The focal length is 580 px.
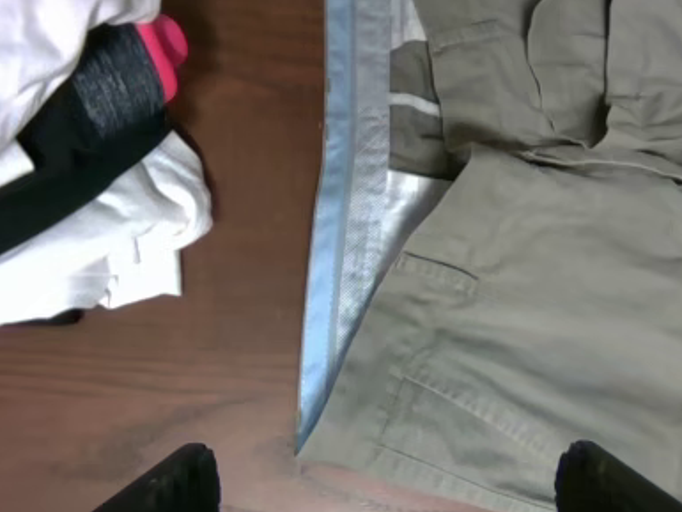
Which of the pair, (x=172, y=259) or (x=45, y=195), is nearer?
(x=45, y=195)

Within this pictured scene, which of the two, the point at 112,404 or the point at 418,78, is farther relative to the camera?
the point at 418,78

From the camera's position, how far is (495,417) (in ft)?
1.120

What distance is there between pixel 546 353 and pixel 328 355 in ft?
0.442

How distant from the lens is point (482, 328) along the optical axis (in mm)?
348

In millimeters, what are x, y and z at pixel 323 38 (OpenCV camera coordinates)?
(-10, -137, 368)

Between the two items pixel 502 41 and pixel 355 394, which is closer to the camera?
pixel 355 394

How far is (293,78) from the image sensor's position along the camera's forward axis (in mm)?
364

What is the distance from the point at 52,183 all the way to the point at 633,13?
1.212 ft

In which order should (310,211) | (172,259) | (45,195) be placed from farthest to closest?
(310,211)
(172,259)
(45,195)

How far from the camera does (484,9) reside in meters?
0.373

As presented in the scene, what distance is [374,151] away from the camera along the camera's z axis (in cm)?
35.5

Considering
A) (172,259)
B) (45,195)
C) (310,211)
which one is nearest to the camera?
(45,195)

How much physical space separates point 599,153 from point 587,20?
0.300 feet

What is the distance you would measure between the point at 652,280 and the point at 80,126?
33.8 centimetres

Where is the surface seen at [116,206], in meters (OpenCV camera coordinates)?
(-0.114, -0.025, 0.305)

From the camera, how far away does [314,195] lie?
1.168ft

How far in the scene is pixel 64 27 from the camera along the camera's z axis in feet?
0.807

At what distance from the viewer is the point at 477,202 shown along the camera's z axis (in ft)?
1.172

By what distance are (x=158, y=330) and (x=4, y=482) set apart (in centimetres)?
11.7

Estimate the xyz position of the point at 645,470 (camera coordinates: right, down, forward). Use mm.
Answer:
(191, 134, 340)

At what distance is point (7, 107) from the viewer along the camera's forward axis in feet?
0.787

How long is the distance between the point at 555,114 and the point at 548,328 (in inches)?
5.49
